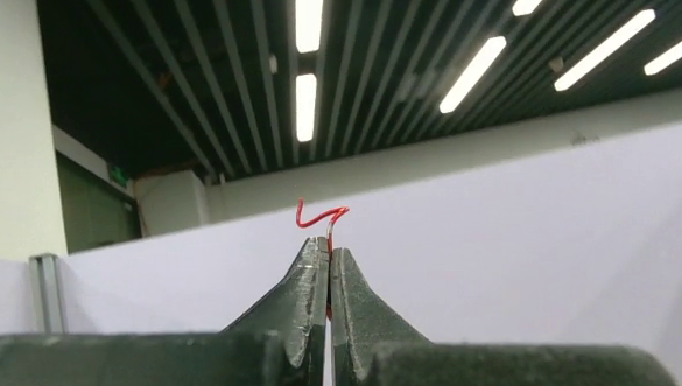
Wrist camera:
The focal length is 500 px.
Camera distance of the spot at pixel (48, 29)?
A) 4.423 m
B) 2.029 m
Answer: B
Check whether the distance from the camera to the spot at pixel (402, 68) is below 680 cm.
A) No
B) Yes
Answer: B
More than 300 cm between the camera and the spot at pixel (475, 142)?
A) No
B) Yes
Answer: B
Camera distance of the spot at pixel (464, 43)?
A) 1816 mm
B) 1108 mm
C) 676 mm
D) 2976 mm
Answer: D
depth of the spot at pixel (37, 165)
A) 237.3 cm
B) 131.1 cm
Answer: B
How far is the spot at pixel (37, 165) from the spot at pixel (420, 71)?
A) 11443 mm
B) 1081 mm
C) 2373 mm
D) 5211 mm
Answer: C
